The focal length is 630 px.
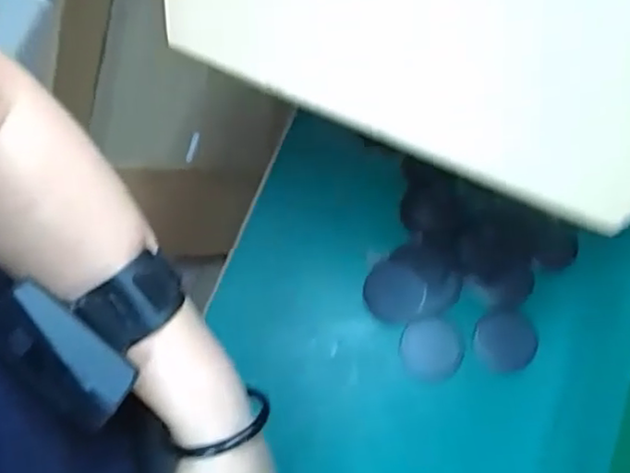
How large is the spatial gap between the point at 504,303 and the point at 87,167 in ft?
1.205

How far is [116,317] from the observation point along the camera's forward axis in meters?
0.309

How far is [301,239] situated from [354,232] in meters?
0.047

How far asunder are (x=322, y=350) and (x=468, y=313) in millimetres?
127

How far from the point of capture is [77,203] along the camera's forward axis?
0.301 meters

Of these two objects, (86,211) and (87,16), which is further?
(87,16)

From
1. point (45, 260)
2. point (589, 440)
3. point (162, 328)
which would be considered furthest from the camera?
point (589, 440)

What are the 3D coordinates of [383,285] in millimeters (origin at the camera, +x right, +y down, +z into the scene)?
(59, 42, 541)

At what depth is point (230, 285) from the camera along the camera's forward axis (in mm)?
560

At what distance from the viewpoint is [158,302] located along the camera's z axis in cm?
31.7

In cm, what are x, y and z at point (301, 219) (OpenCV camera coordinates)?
(-1.2, -1.5, 56.4)

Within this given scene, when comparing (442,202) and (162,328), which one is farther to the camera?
(442,202)

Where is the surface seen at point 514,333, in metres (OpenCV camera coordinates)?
(0.169, 0.082, 0.534)

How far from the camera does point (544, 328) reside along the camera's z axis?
1.758ft

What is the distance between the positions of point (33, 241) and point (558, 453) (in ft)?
1.427

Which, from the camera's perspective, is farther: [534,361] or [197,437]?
[534,361]

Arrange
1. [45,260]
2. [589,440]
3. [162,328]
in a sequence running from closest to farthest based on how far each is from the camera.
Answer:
[45,260]
[162,328]
[589,440]

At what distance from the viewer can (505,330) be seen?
53.4cm

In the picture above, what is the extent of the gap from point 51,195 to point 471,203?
358 mm

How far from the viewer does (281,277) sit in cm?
55.8

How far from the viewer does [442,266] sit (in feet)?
1.781

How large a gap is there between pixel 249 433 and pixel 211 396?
0.030 metres

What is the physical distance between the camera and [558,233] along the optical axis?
54.0 cm
